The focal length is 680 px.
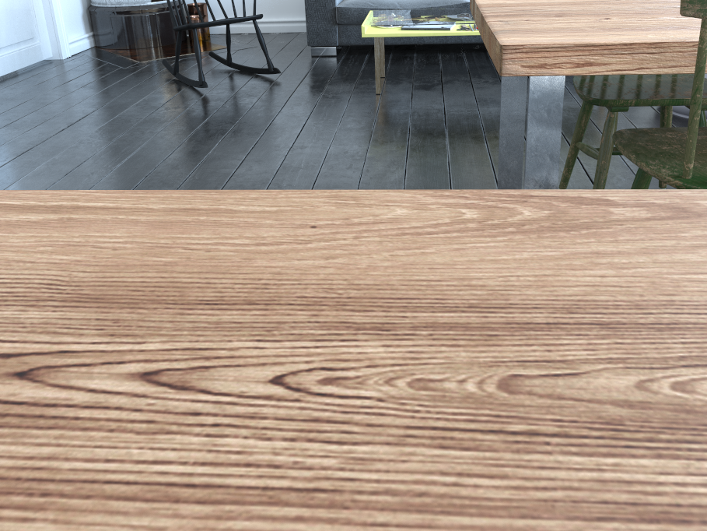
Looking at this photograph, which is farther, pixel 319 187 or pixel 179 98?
pixel 179 98

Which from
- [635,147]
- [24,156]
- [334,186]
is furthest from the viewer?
[24,156]

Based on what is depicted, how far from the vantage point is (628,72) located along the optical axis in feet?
4.11

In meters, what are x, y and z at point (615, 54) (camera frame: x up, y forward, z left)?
(0.39, 1.24, -0.49)

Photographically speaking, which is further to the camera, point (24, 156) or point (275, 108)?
point (275, 108)

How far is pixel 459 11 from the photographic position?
9.89 meters

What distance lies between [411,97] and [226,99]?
105 cm

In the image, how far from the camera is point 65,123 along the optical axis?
3.50 meters

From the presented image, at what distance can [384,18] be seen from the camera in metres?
9.58

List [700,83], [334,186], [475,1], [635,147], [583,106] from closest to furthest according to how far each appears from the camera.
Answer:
[700,83]
[635,147]
[475,1]
[583,106]
[334,186]

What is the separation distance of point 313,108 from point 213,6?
286 cm

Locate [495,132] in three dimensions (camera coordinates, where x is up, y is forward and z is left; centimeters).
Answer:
(60, 308, -65)

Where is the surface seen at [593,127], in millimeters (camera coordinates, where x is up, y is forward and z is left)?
(635, 3100, -1112)

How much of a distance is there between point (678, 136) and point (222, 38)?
15.9 ft

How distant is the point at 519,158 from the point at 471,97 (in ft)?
5.01

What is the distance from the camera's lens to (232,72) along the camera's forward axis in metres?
4.46

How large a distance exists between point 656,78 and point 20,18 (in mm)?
4343

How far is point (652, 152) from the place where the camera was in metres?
1.49

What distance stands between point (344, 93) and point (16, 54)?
8.13 ft

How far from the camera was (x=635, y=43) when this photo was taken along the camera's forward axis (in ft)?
4.02

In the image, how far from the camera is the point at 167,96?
155 inches

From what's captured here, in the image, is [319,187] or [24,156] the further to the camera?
[24,156]

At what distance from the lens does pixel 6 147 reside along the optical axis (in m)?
3.18
